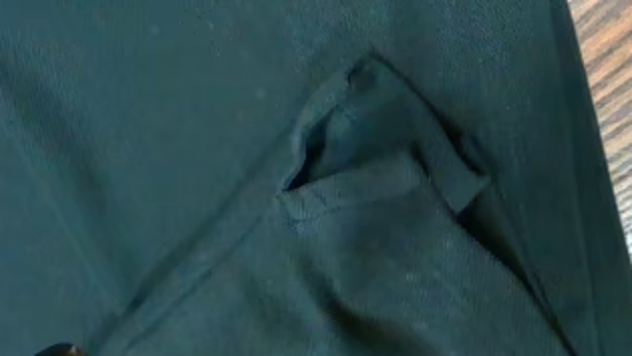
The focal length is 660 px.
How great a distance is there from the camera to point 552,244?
0.570 feet

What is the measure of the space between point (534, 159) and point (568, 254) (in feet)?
0.09

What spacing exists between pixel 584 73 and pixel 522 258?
5.4 cm

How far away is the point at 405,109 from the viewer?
0.17 m

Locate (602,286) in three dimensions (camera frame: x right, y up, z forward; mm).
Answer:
(79, -30, 172)

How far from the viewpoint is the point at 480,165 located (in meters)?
0.17

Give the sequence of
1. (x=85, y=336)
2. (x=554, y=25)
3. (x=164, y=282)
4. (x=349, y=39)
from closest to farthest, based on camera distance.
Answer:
(x=554, y=25) → (x=349, y=39) → (x=164, y=282) → (x=85, y=336)

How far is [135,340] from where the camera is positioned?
0.24m

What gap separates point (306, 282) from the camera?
20.7 centimetres

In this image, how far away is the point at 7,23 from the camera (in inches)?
8.42

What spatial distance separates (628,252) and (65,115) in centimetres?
17.5

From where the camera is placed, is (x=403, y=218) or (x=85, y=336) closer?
(x=403, y=218)

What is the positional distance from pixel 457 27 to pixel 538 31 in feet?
0.07

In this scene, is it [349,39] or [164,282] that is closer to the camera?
[349,39]

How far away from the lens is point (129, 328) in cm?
23.8

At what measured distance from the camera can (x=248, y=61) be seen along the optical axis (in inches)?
7.41

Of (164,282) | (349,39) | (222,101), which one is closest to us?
(349,39)

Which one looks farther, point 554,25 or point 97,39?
point 97,39

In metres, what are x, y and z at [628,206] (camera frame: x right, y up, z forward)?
(0.082, -0.008, 0.163)

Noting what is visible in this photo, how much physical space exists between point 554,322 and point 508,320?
0.01m

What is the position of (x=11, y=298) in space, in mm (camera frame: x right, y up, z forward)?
(-109, -44, 256)

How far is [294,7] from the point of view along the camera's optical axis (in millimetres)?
177

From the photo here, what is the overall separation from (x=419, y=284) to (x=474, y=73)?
6.5 cm
